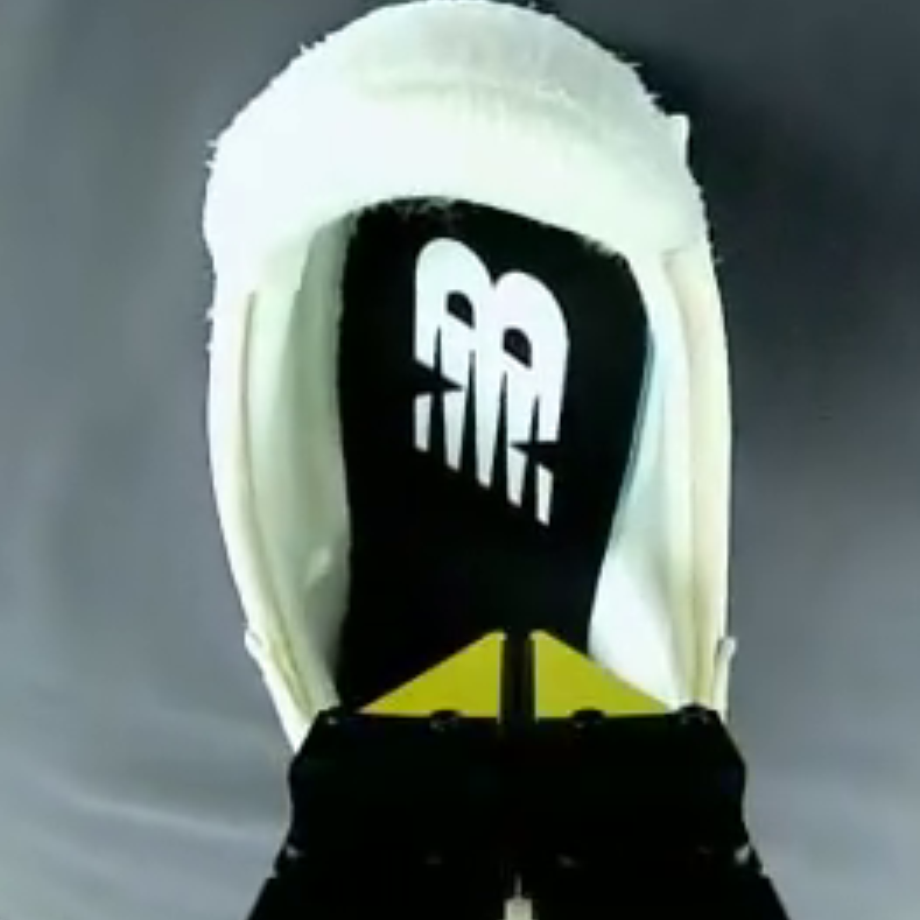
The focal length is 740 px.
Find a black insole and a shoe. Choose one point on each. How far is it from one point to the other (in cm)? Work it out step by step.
Black insole: at (487, 330), depth ≈ 13.7 cm
Shoe: at (473, 425), depth ≈ 14.4 cm
Offset in the image plane ≈ 1.8 cm
Depth offset = 14.4 − 13.7 = 0.7 cm
Distance = √(offset in the image plane² + depth offset²) = √(1.8² + 0.7²) = 1.9 cm
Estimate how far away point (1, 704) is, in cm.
22.7
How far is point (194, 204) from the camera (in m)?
0.165
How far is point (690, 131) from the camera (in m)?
0.163
